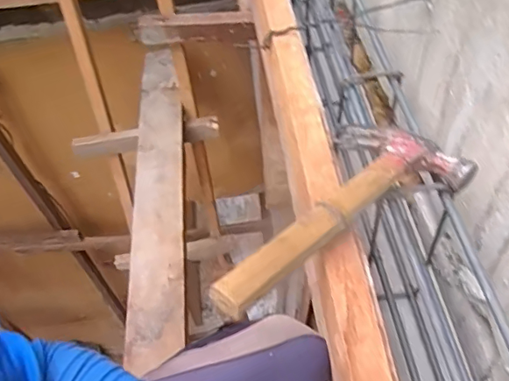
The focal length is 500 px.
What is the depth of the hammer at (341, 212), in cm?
40.8
